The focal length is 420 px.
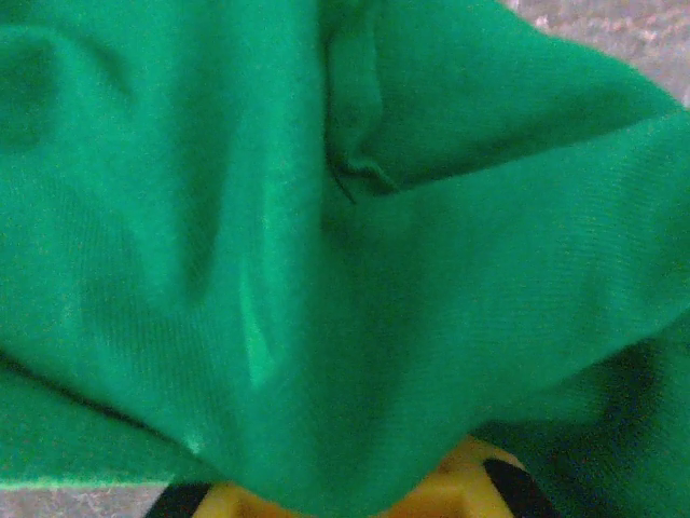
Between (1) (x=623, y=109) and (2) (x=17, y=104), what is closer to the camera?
(1) (x=623, y=109)

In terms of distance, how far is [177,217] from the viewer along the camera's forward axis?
3.60 inches

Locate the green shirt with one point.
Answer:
[323, 269]

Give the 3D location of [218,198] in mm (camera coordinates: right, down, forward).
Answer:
(-29, -13, 93)

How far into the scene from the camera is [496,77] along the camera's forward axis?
93 mm

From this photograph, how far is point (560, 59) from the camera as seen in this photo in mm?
91

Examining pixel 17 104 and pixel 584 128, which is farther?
pixel 17 104

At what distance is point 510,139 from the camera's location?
0.093 meters

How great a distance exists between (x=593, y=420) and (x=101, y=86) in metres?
0.135

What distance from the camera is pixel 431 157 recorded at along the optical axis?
0.096 meters

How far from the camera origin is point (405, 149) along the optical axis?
9.7cm

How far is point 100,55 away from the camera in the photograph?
0.109m

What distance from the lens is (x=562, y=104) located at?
0.296ft

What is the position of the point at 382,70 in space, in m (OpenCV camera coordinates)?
(0.008, -0.043, 0.098)

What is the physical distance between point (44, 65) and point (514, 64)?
119mm

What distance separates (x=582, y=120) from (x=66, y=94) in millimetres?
126
